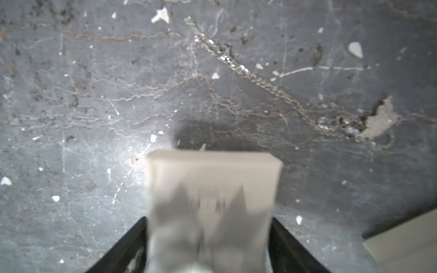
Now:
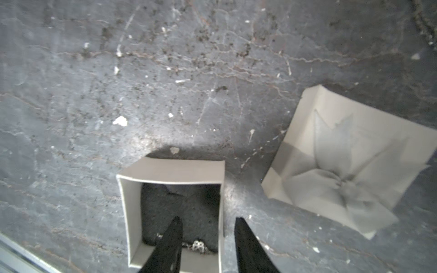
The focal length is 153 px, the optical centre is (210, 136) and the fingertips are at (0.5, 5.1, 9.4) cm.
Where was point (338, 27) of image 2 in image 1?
[139, 64]
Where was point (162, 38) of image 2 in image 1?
[7, 104]
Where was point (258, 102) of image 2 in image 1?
[103, 144]
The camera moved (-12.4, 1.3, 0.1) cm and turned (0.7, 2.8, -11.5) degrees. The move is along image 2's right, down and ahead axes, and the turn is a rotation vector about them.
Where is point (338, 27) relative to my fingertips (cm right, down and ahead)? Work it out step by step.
In image 1: (139, 64)
Lens distortion: small
With the camera's turn undone = (139, 64) rotated by (-0.7, -2.8, 11.5) degrees = (146, 51)
Parallax in x = 146 - 338 = -192 px
Pixels from centre = 146 - 210 = -64 px
Depth = (focal length * move right - pixels from centre * move ahead) / parallax = (153 * (-12.4) - (-64) * 0.1) / (-192) = (-1897.2 - (-6.4)) / (-192) = -1890.8 / (-192) = 9.8 cm
Right of the camera ~ 8.3 cm
Down from the camera ~ -6.6 cm
Offset = (right, down, depth) - fingertips = (8.3, -6.6, 9.8) - (0.5, 5.1, 9.4) = (7.8, -11.7, 0.4) cm
Would closing now pinch that exact spot? no
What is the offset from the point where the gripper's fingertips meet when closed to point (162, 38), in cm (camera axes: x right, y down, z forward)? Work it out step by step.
In image 1: (7, 104)
Lens distortion: small
With the camera's turn undone = (7, 104) rotated by (-0.7, -2.8, 11.5) degrees = (-3, 61)
Parallax in x = -3 - 162 = -165 px
Pixels from centre = -3 - 210 = -213 px
Depth = (focal length * move right - pixels from centre * move ahead) / parallax = (153 * (-12.4) - (-213) * 0.1) / (-165) = (-1897.2 - (-21.3)) / (-165) = -1875.9 / (-165) = 11.4 cm
Right of the camera ~ -3.6 cm
Down from the camera ~ -6.9 cm
Offset = (right, down, depth) - fingertips = (-3.6, -6.9, 11.4) - (0.5, 5.1, 9.4) = (-4.1, -12.0, 2.0) cm
Would closing now pinch that exact spot? no
